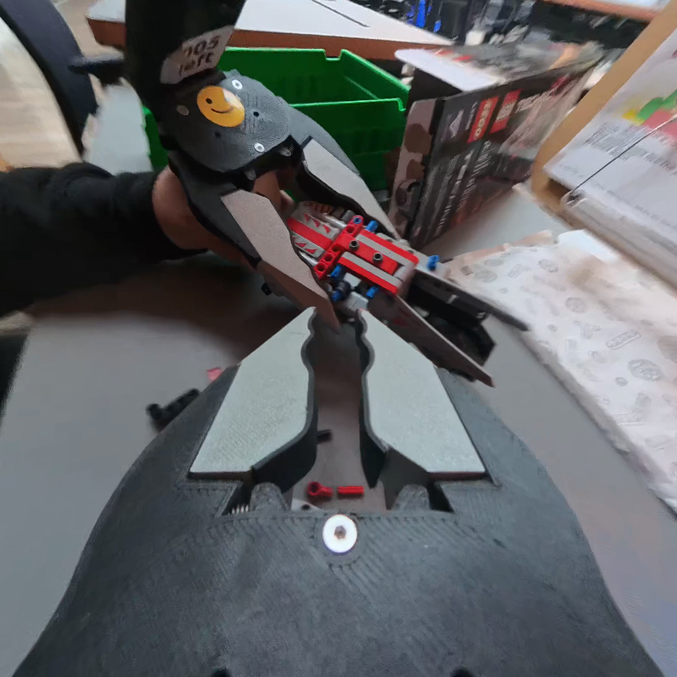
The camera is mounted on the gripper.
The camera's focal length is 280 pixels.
nearest pick (the point at (62, 584), the point at (441, 5)): the point at (62, 584)
depth reading for the point at (502, 31): 3685 mm
distance from camera to the point at (355, 159): 337 mm
depth at the point at (288, 351): 102 mm
the point at (502, 31) to the point at (602, 299) dist: 5552 mm
distance from the point at (355, 159) to the point at (288, 351): 322 mm
depth reading for the point at (602, 299): 263 mm
